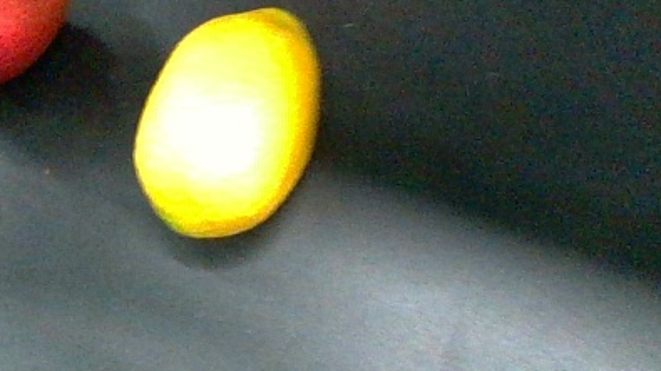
Going straight from the shelf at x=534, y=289 to the lemon at x=226, y=124 covers 113 mm.
The estimated width of the lemon is 58 mm.
The range from the camera to the shelf is 218 mm.
